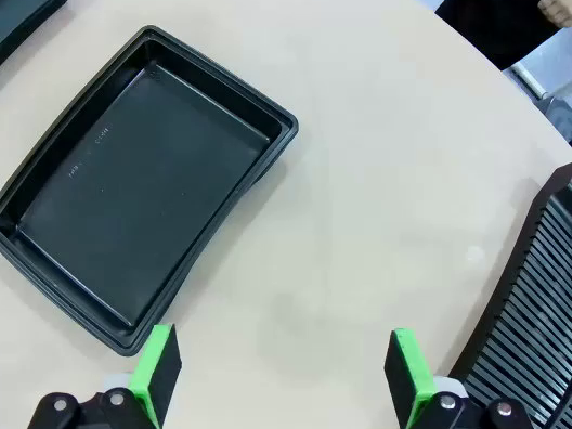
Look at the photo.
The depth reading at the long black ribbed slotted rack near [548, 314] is 27 centimeters.
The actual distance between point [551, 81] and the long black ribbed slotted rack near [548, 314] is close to 183 centimeters.
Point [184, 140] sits 27 centimeters from the camera.
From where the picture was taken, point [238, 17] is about 30 centimeters away.
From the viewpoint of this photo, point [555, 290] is 28 centimeters away.
